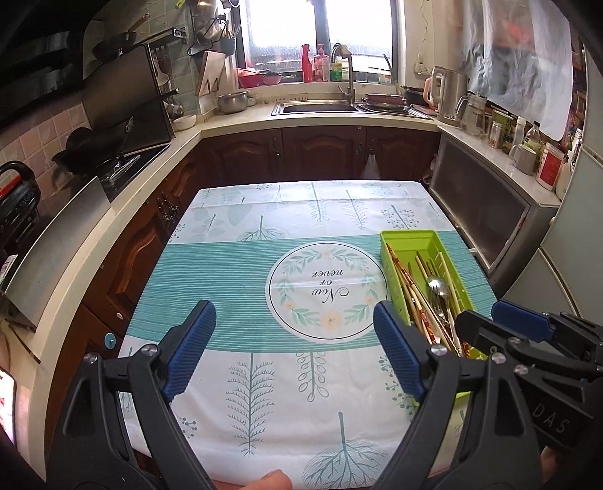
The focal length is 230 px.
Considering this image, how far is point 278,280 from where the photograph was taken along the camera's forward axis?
38.6 cm

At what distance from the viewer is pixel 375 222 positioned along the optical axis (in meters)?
0.489

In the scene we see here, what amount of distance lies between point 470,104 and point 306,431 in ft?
4.118

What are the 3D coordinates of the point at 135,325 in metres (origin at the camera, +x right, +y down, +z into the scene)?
(-0.280, 0.155, 0.312)

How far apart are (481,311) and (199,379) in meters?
0.461

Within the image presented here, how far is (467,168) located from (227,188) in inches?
35.04

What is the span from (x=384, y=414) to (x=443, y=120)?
1228 mm

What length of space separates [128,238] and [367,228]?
557mm

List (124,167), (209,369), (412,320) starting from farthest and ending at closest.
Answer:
(124,167), (412,320), (209,369)

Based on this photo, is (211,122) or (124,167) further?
(211,122)

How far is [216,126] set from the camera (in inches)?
34.12

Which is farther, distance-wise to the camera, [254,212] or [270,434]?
[254,212]

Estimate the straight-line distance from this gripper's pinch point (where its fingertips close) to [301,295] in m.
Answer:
0.237

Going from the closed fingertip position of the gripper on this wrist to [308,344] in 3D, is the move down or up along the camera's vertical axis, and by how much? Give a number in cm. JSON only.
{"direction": "down", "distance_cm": 11.4}

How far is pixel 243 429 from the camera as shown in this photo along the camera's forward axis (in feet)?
0.673

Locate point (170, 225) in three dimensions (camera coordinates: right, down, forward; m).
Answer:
(-0.396, -0.037, 0.662)

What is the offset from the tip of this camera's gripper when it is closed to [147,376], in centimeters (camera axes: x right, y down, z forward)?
(-5.1, 1.4, -7.3)

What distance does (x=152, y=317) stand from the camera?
1.076 feet

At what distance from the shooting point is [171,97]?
34.34 inches

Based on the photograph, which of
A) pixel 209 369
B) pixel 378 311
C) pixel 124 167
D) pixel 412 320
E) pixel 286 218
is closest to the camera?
pixel 378 311

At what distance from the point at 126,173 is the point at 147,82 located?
37.5 centimetres

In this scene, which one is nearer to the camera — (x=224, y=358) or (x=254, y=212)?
(x=224, y=358)

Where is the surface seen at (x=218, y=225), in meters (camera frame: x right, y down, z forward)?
(-0.175, -0.026, 0.510)

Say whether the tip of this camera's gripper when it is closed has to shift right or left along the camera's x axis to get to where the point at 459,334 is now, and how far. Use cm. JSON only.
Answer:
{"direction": "right", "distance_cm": 10.2}

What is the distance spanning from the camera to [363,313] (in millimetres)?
326

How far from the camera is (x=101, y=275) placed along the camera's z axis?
1.163 feet

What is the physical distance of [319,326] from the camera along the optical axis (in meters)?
0.317
